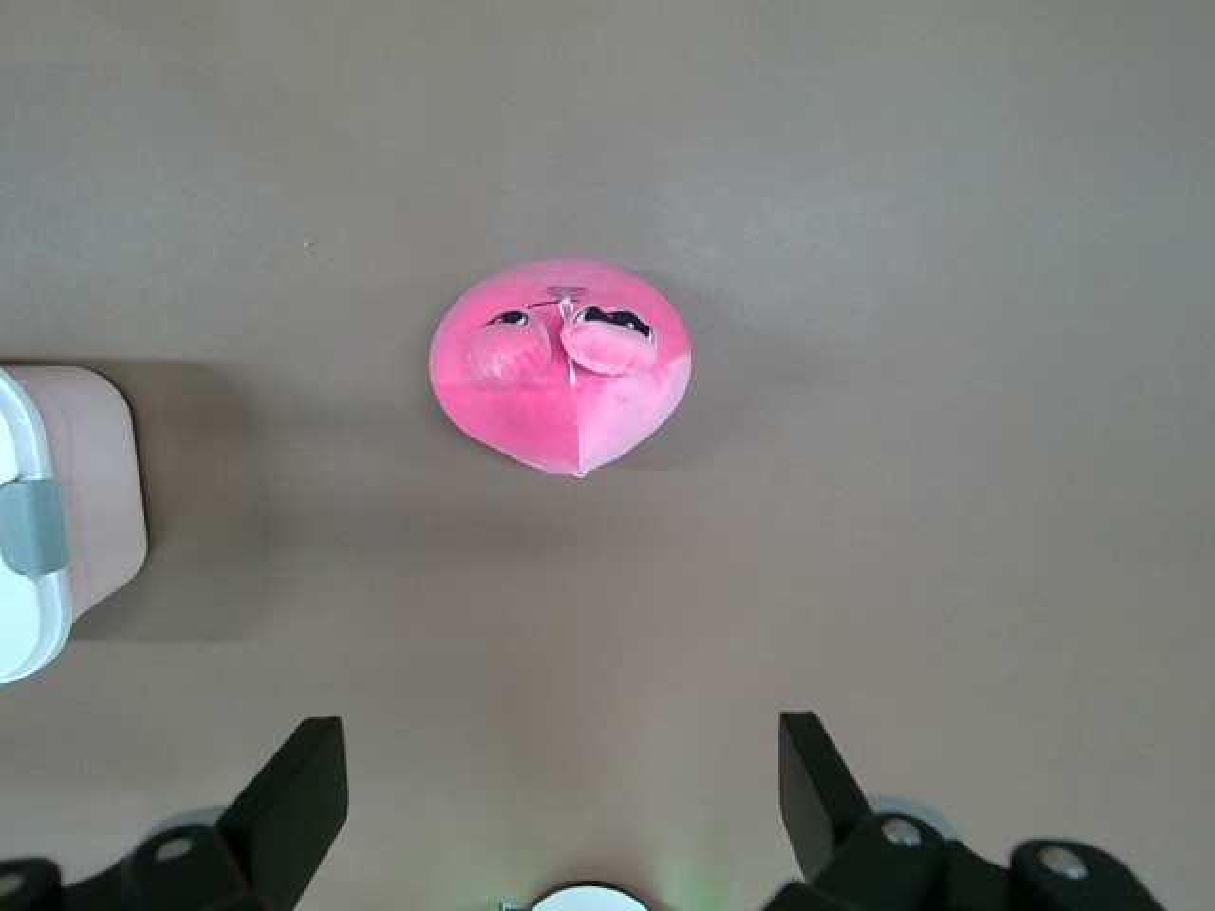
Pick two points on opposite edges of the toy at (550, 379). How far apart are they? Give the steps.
Physical size: about 15.0 cm
Edges: (512, 457), (607, 266)
Apparent size = sqrt((607 - 512)^2 + (457 - 266)^2) = 213 px
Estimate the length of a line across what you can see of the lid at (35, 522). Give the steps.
Physical size: about 18.7 cm
Edges: (35, 407), (35, 670)
Apparent size = 670 - 407 = 263 px
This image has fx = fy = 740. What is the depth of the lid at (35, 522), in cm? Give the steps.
Depth = focal length * physical size / apparent size = 740 * 18.7 / 263 = 52.6 cm
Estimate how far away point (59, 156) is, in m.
0.582
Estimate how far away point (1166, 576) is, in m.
0.626
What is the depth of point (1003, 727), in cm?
66.3
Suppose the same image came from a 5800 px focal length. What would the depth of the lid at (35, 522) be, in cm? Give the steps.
Depth = focal length * physical size / apparent size = 5800 * 18.7 / 263 = 412.4 cm
